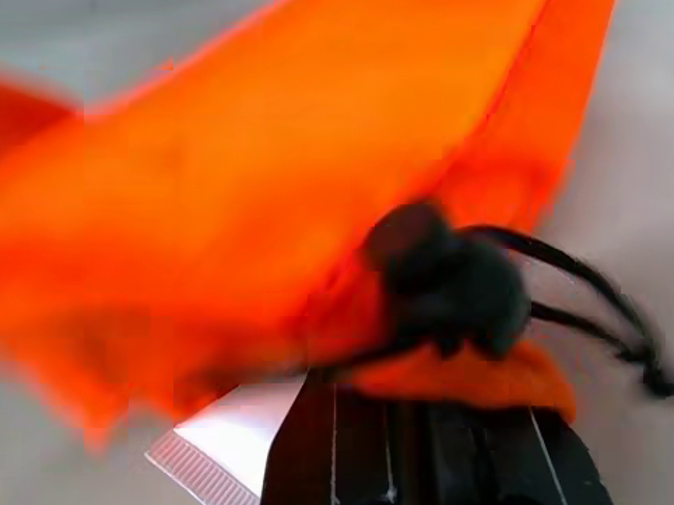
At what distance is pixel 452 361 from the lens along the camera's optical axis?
6.7 cm

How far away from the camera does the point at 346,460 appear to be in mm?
60

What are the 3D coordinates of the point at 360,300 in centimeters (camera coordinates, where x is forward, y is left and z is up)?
(7.0, -0.3, -0.6)

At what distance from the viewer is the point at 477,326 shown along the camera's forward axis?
66mm

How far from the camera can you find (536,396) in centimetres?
6.5

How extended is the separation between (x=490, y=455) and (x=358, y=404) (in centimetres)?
1.6

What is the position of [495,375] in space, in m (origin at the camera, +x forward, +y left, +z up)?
(0.066, -0.019, -0.015)

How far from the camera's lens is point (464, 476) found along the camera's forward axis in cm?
6.0

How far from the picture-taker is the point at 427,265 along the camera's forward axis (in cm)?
6.6

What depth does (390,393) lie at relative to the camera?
6.6cm

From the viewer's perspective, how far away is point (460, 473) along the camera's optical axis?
0.060 metres

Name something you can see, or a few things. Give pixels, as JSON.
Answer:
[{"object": "dark cord knot", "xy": [445, 287]}, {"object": "white tube", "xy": [234, 452]}]
